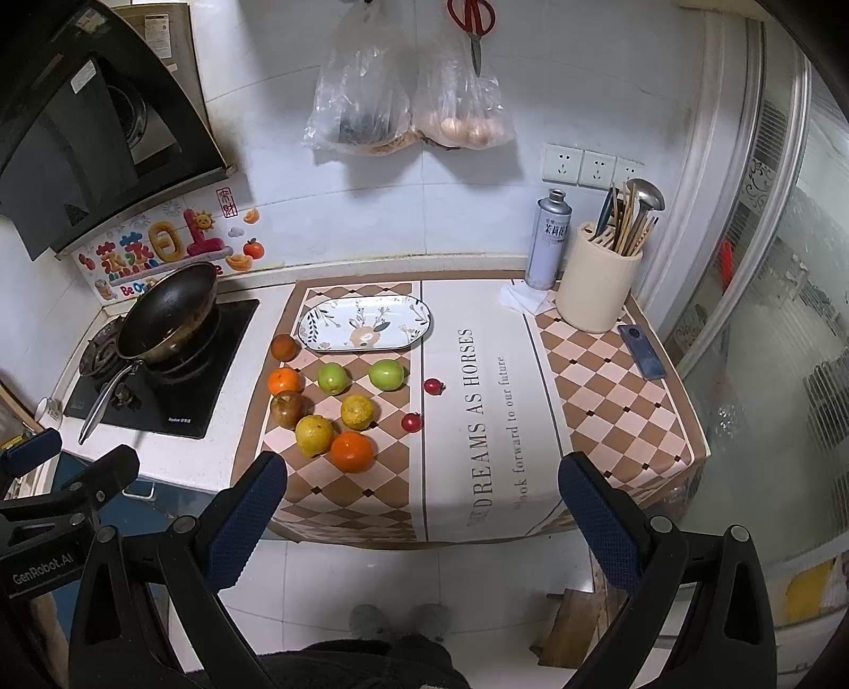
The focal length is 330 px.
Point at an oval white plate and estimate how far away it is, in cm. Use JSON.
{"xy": [390, 321], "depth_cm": 69.2}
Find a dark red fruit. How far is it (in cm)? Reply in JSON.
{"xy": [434, 386], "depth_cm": 57.0}
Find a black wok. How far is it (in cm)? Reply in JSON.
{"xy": [172, 309], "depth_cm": 66.9}
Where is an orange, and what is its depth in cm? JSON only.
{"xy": [352, 450], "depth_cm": 47.0}
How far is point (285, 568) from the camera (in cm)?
100.5
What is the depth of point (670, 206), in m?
0.561
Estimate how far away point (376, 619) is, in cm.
86.0
